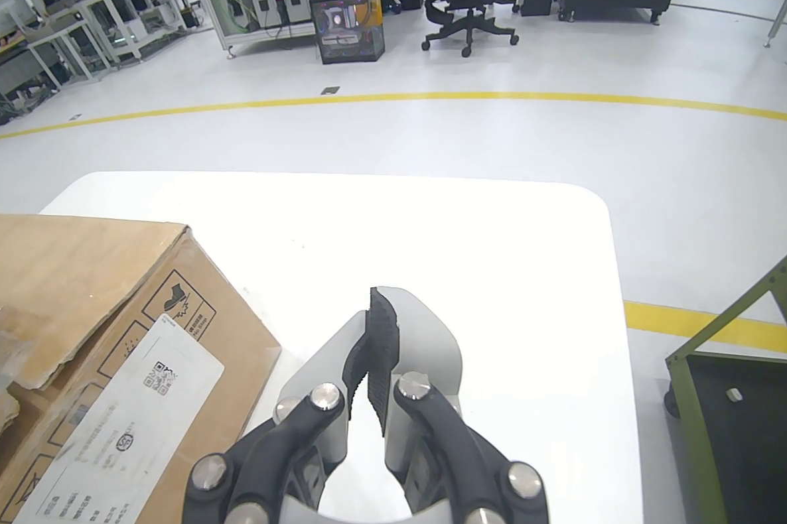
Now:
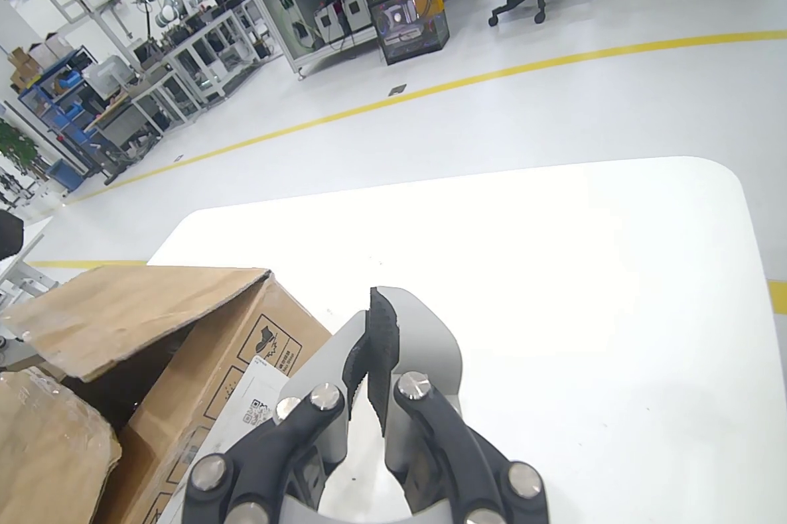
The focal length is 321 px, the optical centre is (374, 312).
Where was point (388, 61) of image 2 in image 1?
[324, 60]
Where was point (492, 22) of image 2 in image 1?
[424, 47]
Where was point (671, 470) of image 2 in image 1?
[547, 433]
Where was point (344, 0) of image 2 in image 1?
out of view
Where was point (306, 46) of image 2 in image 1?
[240, 25]
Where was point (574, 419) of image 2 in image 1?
[471, 392]
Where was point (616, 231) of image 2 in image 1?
[514, 238]
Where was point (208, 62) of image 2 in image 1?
[125, 19]
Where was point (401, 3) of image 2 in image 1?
[342, 7]
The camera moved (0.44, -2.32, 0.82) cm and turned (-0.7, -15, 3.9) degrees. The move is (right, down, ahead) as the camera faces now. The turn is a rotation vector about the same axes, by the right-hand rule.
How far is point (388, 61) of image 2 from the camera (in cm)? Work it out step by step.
Match in image 1: (324, 60)
Lens distortion: too large to triangulate
Depth by eye ~ 241.5 cm
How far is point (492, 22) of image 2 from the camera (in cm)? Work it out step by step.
Match in image 1: (424, 47)
Lens distortion: too large to triangulate
Depth by eye ~ 208.3 cm
